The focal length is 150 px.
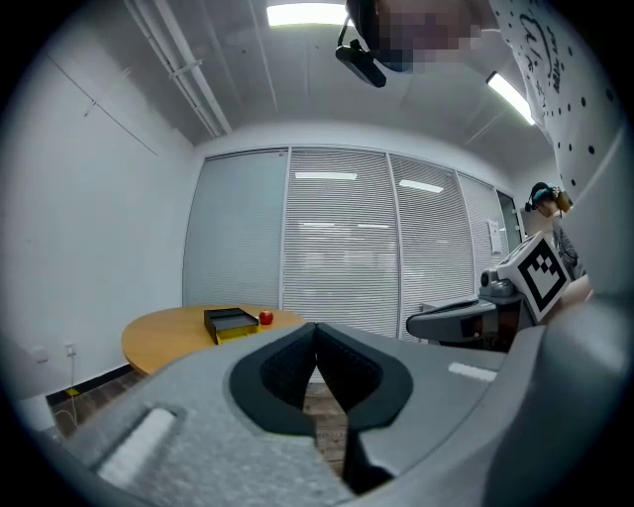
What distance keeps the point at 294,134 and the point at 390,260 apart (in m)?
1.870

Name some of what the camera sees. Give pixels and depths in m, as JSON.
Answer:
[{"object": "red apple", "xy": [264, 317], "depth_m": 0.797}]

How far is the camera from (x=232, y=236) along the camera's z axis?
1.374 metres

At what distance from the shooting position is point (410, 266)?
4.531 ft

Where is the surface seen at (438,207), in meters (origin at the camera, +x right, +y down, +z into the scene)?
(1.479, -0.544, 1.503)

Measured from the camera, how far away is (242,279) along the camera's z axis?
4.309 ft

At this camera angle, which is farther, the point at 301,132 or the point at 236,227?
the point at 301,132

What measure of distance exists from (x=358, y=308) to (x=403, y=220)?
1029 millimetres

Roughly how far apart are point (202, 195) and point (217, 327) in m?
1.613

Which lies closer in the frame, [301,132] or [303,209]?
[303,209]

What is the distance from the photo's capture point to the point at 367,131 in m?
1.632

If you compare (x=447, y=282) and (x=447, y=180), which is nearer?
(x=447, y=282)

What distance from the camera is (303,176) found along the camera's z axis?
58.56 inches

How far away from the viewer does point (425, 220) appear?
1.467 m

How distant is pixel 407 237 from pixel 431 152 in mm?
1525

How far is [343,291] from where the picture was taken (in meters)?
1.326

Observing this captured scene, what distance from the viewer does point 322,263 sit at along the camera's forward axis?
135.8 centimetres

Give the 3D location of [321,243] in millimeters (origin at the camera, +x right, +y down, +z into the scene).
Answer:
(37, -81, 1386)
